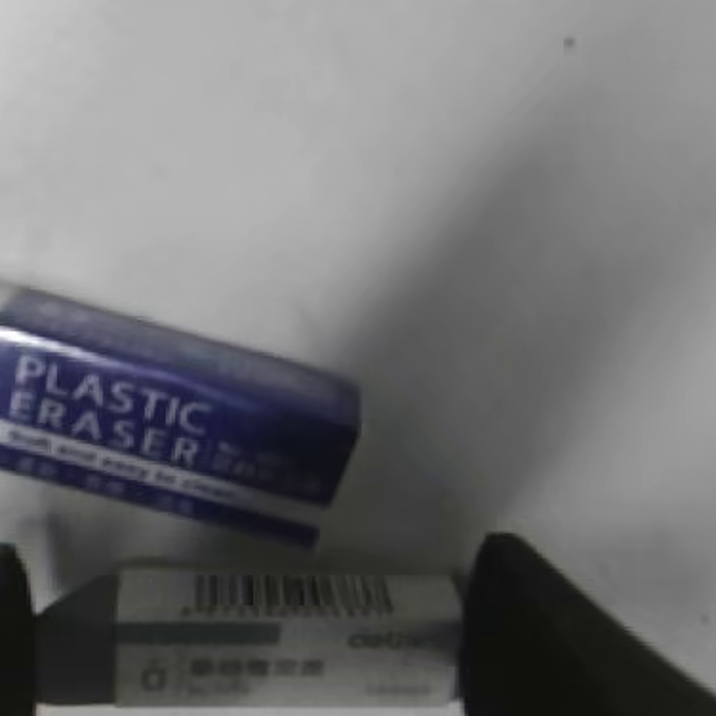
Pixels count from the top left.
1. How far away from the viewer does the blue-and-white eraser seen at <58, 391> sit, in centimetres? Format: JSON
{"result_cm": 11}
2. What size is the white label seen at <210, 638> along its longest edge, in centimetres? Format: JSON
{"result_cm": 4}
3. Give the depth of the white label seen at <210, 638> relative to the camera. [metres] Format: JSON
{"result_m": 0.11}
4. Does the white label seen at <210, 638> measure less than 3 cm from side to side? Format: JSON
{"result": true}
